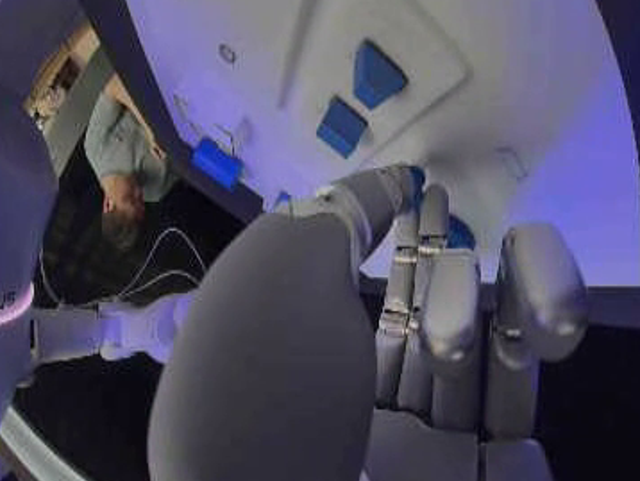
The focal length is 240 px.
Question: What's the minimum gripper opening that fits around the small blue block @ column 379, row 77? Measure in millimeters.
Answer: 18

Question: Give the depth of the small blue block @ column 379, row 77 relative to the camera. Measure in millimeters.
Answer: 84

